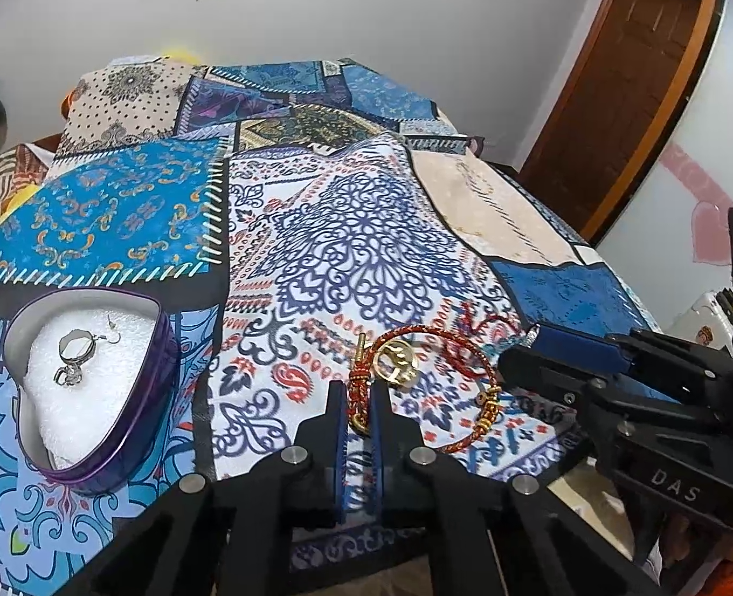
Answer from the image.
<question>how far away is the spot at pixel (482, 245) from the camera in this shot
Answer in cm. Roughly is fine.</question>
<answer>22cm</answer>
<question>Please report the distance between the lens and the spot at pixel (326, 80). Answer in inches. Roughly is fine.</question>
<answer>25in</answer>
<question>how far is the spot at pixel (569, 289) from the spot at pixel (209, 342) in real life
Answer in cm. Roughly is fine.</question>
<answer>25cm</answer>
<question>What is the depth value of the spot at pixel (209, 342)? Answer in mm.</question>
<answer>149mm</answer>
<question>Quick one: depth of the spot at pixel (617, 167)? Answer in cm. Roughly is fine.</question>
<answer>124cm</answer>
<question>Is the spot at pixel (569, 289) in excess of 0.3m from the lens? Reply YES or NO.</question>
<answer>NO</answer>
